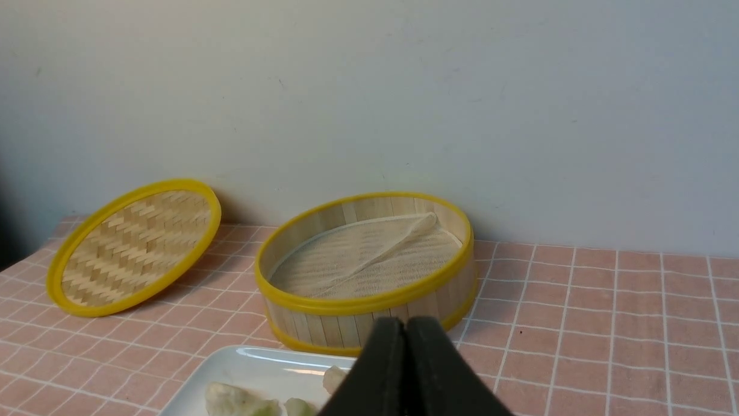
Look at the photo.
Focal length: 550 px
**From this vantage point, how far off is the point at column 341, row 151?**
77.0 cm

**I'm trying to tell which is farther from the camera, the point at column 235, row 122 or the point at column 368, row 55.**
The point at column 235, row 122

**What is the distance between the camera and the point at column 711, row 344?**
49.9 cm

